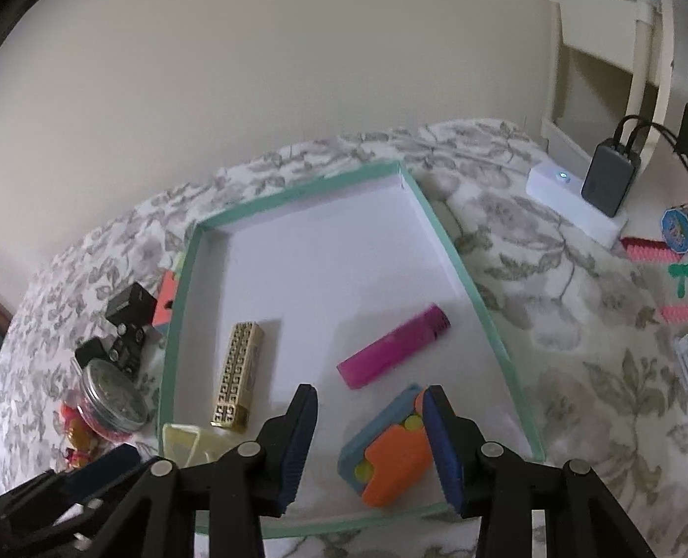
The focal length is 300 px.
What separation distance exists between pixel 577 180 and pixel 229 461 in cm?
36.6

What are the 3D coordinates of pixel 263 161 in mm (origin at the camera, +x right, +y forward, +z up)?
(-127, 439, 186)

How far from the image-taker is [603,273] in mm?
200

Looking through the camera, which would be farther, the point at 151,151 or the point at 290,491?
the point at 151,151

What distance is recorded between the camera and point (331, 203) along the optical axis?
0.319 m

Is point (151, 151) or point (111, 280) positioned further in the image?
point (151, 151)

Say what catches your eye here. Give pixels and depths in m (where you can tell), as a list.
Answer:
- shallow teal-rimmed tray (480, 306): 0.179 m
- metal-lidded jar (110, 402)
- power bank (603, 187): 0.193 m
- pink lighter (394, 347): 0.189 m
- gold patterned bar (238, 375): 0.194 m

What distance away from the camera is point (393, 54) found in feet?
1.184

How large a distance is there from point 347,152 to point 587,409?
39.9 cm

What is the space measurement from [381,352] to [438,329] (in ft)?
0.134

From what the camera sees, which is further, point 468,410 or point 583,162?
point 583,162

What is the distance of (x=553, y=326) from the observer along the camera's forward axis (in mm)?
184

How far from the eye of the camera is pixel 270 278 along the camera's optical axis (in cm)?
26.9

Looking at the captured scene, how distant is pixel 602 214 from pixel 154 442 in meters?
0.455

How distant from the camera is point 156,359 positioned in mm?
245

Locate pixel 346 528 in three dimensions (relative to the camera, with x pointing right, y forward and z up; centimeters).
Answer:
(-0.1, 11.5, -12.5)

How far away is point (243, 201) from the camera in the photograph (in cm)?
37.5

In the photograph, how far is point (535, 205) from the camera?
0.268m
